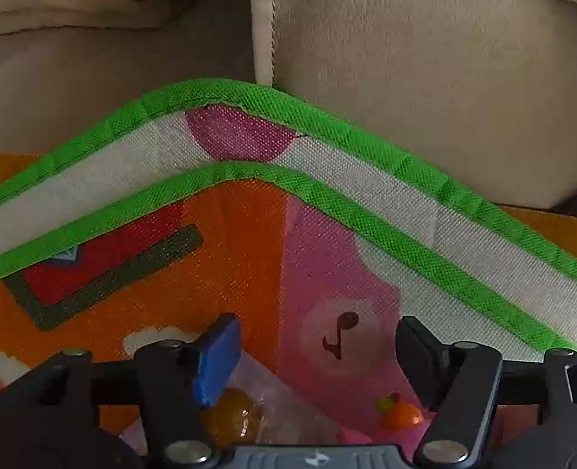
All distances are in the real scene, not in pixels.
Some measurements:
the spot at 142,139–the spot at 433,266 distance - 14.0 centimeters
the spot at 247,208–the spot at 122,59 distance - 25.0 centimeters
the spot at 371,2–the spot at 261,62 distance - 4.9 centimeters
larger camera distance the spot at 122,59 or the spot at 261,62 - the spot at 122,59
the spot at 194,157 behind the spot at 371,2 (depth) - 6.2 centimeters
the spot at 247,208 range from camera - 18.5 centimeters
